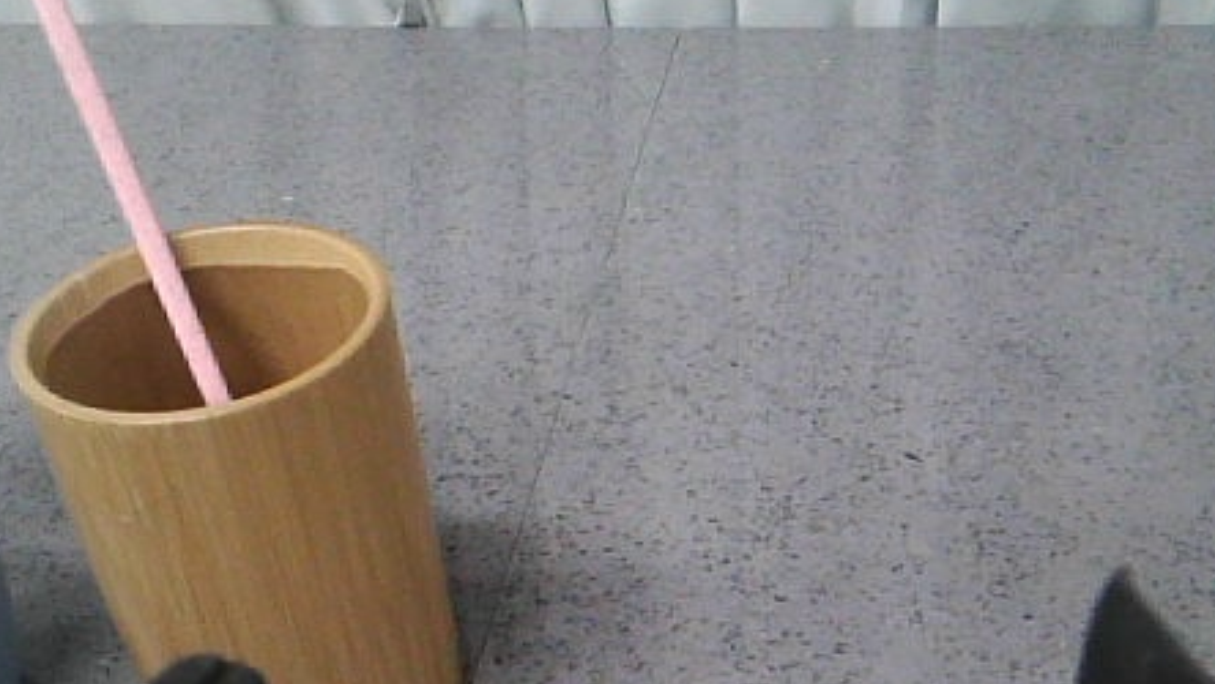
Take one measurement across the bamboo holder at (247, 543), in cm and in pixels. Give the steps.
Real size ≈ 7.7 cm
Opposite edges: (99, 582), (420, 455)
Apparent size = √((420 − 99)² + (582 − 455)²) = 345 px
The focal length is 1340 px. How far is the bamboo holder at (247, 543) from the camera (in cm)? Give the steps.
Distance = focal length × real size / apparent size = 1340 × 7.7 / 345 = 29.9 cm
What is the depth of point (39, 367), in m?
0.29
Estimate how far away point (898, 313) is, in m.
0.51
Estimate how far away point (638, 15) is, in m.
0.75
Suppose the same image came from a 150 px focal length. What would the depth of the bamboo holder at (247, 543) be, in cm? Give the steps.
Distance = focal length × real size / apparent size = 150 × 7.7 / 345 = 3.3 cm
